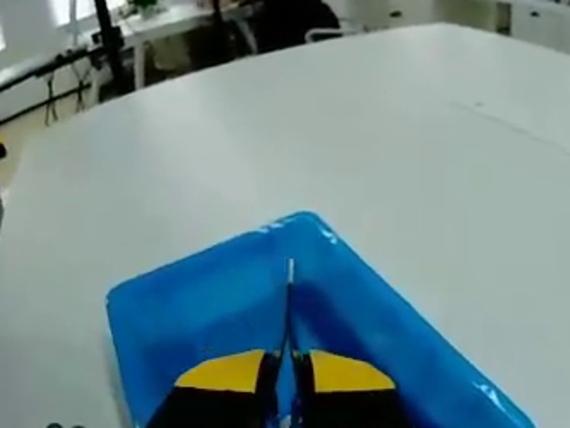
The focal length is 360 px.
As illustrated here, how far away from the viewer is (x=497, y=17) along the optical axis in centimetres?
273.7

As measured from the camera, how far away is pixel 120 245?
10.92 inches

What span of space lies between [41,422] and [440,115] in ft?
1.601

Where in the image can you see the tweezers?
[288,303]

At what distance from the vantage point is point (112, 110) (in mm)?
565

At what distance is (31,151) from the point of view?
18.82 inches

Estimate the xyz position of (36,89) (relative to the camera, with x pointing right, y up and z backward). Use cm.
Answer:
(-282.2, 133.3, -321.2)

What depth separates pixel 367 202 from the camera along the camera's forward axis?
29.0 cm

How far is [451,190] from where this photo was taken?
288 millimetres

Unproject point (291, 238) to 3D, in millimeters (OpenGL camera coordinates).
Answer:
(4, -14, -201)

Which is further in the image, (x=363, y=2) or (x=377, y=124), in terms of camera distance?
(x=363, y=2)

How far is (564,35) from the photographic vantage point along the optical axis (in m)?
1.628

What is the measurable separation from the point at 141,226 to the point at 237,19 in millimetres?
2038

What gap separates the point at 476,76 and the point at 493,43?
34.0 centimetres

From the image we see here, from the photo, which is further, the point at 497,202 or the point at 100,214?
the point at 100,214

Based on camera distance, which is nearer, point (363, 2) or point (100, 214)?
point (100, 214)

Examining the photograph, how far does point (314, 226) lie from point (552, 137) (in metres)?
0.348

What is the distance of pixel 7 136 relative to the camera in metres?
2.843
